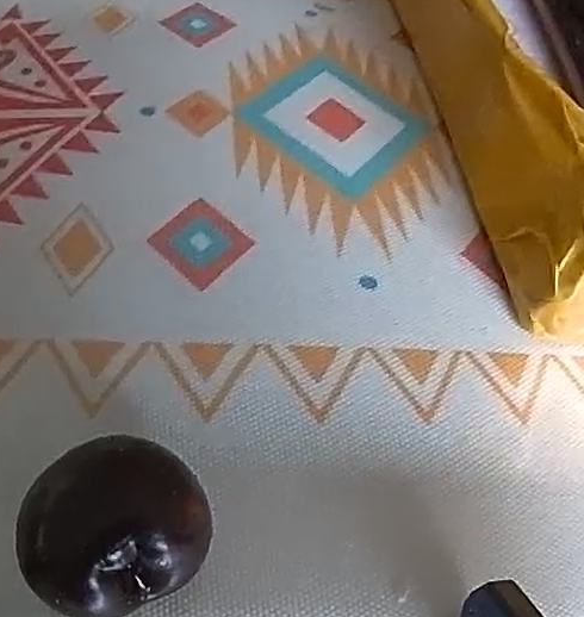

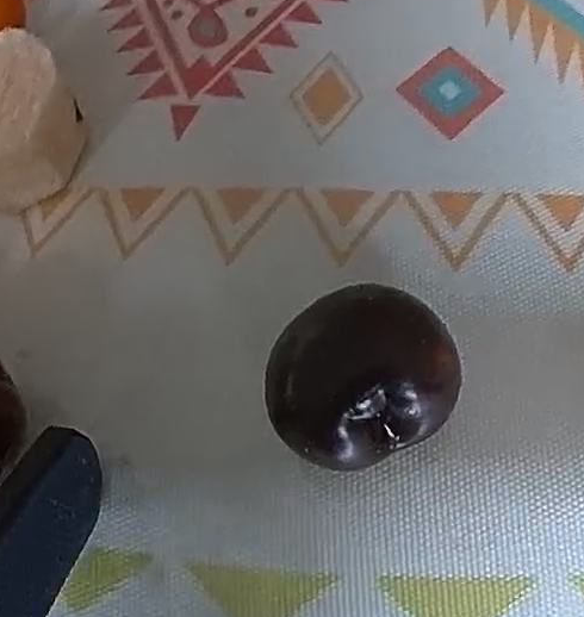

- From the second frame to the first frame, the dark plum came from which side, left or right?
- Right
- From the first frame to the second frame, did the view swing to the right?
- No
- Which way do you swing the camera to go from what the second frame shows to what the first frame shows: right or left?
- Right
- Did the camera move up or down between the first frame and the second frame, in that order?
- Down
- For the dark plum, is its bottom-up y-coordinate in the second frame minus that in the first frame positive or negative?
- Positive
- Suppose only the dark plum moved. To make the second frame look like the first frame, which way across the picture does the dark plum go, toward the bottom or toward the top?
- Toward the bottom
